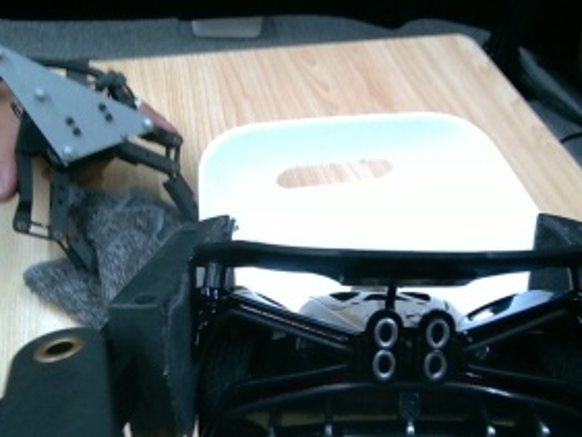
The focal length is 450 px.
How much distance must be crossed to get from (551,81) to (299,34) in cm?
94.7

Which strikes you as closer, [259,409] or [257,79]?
[259,409]

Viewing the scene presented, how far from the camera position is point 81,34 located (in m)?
1.567

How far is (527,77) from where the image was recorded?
5.183 ft

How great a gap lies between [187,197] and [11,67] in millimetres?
153

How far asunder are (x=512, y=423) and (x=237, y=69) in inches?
20.34

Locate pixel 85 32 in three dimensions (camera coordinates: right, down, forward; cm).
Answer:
(-67.8, -62.4, 157.4)

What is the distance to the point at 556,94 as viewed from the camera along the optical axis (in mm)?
1532

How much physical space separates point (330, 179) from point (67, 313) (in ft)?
0.794

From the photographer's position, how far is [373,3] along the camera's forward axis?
1.522 meters

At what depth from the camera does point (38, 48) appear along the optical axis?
1.503 meters

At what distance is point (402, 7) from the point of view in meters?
1.541

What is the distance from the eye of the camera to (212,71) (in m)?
0.527

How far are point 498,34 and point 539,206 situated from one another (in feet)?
4.255

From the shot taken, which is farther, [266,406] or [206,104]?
[206,104]

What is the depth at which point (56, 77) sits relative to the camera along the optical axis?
0.288 meters

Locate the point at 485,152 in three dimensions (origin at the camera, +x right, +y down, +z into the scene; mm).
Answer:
(127, -43, 281)

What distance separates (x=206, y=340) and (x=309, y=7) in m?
1.624

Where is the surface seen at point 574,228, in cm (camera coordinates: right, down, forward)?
(5.8, 0.2, 8.6)

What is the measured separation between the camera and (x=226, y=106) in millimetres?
494

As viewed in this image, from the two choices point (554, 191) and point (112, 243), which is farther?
point (554, 191)

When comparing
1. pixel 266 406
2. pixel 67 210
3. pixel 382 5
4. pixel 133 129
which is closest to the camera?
pixel 266 406

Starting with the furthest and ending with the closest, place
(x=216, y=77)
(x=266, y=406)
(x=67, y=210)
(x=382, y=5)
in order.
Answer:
(x=382, y=5) > (x=216, y=77) > (x=67, y=210) > (x=266, y=406)
